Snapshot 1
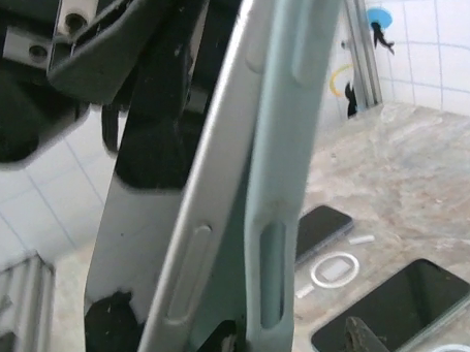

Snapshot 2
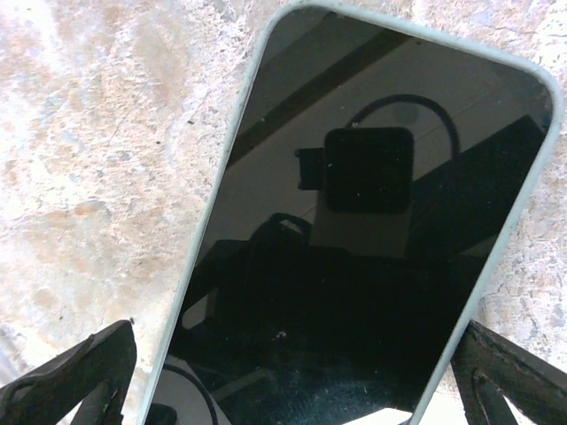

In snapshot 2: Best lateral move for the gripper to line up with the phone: right.
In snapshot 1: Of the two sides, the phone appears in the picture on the right.
